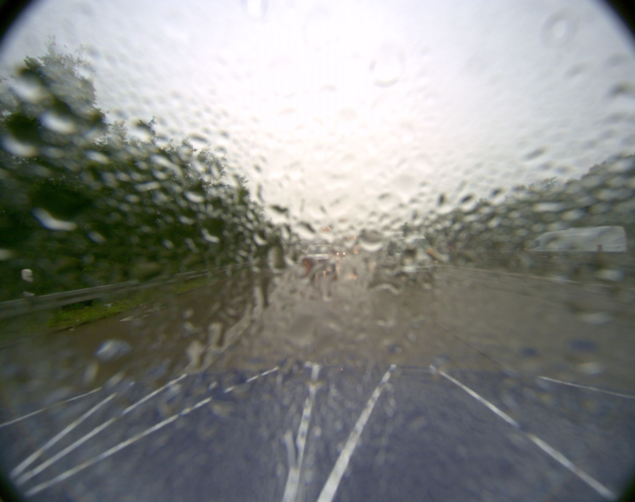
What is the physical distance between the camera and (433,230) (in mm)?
72781

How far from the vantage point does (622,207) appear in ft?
94.9

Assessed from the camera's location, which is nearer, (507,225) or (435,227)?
(507,225)

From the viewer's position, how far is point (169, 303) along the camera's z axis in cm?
772

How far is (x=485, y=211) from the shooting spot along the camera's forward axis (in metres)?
51.5

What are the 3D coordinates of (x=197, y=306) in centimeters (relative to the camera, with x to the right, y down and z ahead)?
(-381, 166, 699)

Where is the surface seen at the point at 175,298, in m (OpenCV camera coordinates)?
(-5.27, 1.63, 8.17)

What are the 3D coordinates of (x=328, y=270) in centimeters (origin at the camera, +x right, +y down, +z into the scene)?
(64, 110, 1451)

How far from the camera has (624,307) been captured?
18.9ft

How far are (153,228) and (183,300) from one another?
8.96 m

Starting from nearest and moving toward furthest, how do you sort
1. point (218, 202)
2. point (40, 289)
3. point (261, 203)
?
point (40, 289)
point (218, 202)
point (261, 203)

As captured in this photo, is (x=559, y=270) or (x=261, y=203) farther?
(x=261, y=203)

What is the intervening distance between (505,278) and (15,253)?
64.6 feet

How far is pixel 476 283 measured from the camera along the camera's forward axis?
1011cm

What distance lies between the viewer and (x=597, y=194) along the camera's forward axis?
30803 millimetres

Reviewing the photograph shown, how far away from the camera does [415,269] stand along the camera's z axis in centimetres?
1185

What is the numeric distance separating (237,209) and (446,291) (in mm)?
21447

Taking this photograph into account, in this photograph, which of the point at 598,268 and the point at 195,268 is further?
the point at 195,268

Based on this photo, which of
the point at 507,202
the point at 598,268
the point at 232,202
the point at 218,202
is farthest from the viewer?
the point at 507,202

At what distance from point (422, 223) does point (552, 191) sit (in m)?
41.2

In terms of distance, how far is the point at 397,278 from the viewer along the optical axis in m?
12.0

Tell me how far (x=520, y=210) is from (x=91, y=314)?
6015 centimetres

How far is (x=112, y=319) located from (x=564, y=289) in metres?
14.5
